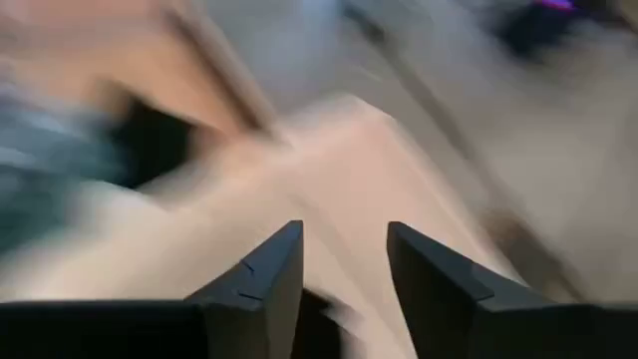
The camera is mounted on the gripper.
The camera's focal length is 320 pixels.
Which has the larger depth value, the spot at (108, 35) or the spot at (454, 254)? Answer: the spot at (108, 35)
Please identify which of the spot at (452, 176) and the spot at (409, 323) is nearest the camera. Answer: the spot at (409, 323)
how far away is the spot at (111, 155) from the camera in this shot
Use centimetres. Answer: about 41.5 centimetres
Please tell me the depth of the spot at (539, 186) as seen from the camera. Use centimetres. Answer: about 202.2 centimetres
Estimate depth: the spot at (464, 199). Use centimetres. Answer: about 175.7 centimetres
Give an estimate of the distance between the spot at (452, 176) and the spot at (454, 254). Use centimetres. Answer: about 186.3 centimetres
